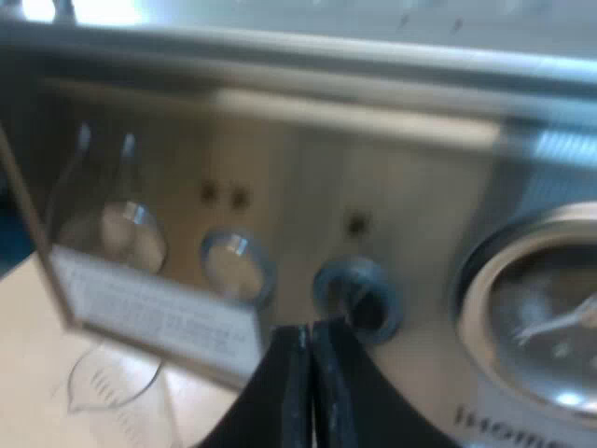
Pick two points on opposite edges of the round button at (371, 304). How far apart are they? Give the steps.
Real size ≈ 2.0 cm
Opposite edges: (320, 269), (400, 323)
Size in the image = sqrt((400 - 320)^2 + (323 - 269)^2) = 97 px
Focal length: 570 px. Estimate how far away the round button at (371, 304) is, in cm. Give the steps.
Depth = focal length * real size / size in the image = 570 * 2.0 / 97 = 11.8 cm
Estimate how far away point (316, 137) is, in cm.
10.2
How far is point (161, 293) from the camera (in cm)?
15.2
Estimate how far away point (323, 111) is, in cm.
9.8
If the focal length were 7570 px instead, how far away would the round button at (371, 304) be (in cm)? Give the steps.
Depth = focal length * real size / size in the image = 7570 * 2.0 / 97 = 156.1 cm
